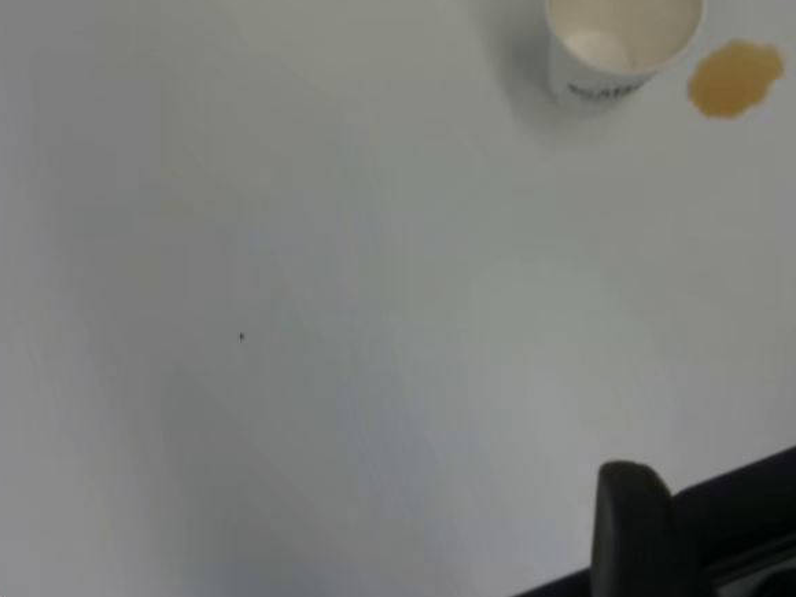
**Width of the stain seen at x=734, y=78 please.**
4.6 centimeters

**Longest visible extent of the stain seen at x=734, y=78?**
7.0 centimeters

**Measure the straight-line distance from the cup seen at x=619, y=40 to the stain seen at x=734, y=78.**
8.5 centimeters

